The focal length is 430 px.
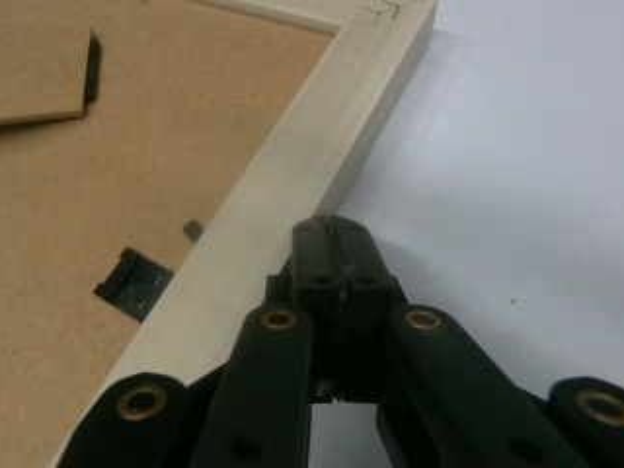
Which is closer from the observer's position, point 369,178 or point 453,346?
point 453,346

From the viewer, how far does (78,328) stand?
8.8 cm

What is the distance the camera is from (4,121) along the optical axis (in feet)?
0.371

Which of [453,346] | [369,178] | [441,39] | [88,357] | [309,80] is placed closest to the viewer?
[453,346]

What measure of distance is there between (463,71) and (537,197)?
5.2 cm

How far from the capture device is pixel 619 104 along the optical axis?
134mm

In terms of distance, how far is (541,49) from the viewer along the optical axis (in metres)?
0.147

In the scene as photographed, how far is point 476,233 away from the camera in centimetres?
11.9

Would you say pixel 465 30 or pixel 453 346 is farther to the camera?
pixel 465 30

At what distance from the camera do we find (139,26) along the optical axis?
14.7cm

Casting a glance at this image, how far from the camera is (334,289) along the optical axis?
7.0cm

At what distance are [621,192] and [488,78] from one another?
5.2 centimetres

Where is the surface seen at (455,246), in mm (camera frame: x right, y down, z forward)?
(38, 3, 117)

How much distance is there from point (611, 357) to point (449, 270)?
4.0 centimetres

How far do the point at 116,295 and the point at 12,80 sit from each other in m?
0.093

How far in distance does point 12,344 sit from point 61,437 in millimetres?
24

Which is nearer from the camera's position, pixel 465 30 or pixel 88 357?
pixel 88 357

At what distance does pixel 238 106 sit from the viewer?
0.375ft

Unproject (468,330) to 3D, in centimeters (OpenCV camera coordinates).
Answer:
(3.9, 2.4, 10.7)

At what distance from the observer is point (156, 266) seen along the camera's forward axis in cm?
9.3

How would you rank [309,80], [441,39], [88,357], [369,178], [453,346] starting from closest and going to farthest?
[453,346], [88,357], [309,80], [369,178], [441,39]

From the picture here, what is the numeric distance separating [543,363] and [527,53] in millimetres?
103

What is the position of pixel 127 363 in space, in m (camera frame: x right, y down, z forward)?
(-0.036, 0.025, 0.079)
